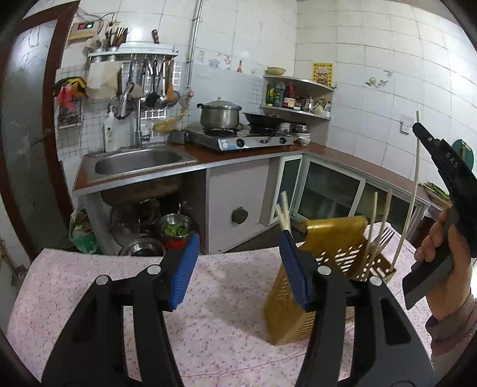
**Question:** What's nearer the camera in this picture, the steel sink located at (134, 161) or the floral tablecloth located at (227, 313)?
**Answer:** the floral tablecloth

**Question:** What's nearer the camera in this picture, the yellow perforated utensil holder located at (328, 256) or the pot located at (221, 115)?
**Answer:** the yellow perforated utensil holder

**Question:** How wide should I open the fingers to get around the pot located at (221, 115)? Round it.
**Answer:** 9 in

